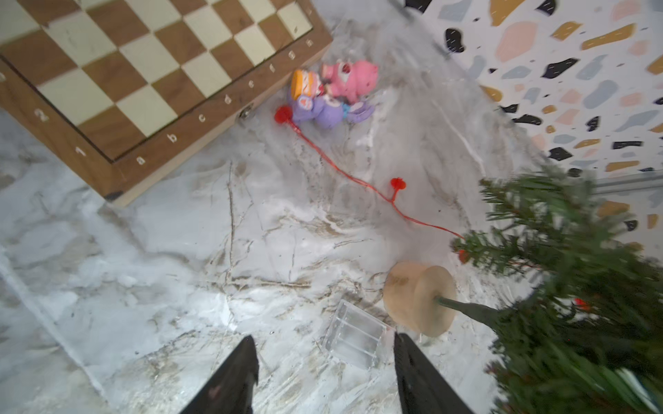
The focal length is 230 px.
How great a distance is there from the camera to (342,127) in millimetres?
275

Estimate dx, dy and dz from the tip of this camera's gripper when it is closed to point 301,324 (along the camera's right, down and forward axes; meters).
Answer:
(-0.027, 0.053, 0.141)

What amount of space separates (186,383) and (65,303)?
10.2cm

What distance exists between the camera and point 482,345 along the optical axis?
374 mm

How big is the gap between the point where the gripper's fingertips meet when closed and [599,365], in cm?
13.9

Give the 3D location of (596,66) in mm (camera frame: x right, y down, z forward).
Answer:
(421, -219, 365)

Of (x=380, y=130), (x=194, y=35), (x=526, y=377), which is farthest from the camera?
(x=380, y=130)

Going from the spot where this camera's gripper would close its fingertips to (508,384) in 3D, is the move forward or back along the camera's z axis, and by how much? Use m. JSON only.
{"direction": "forward", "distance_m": 0.035}

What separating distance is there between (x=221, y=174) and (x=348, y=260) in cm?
15.7

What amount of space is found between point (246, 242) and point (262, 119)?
114 mm

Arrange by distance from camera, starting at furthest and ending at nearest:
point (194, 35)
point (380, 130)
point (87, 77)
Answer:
point (380, 130), point (194, 35), point (87, 77)

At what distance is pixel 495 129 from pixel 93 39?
0.546m

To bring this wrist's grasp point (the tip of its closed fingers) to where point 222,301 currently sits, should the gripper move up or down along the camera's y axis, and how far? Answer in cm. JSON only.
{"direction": "down", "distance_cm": 2.1}

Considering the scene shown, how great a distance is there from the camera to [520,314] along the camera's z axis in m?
0.155

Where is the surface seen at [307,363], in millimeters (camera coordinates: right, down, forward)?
(-20, 141, 237)

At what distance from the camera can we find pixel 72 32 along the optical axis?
0.149m

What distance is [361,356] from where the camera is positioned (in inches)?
10.40

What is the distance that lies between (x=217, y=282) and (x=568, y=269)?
0.252 m

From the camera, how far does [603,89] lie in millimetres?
392

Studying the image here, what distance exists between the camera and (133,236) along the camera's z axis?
180 mm

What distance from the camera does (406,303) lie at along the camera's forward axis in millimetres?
255

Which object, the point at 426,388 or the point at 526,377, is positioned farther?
the point at 526,377

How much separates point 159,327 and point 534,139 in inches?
28.76

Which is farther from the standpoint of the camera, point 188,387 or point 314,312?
point 314,312

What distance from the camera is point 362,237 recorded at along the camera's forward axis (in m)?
0.279

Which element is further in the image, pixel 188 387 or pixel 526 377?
pixel 188 387

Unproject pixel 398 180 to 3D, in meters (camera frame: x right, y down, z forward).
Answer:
(0.091, -0.042, 0.299)
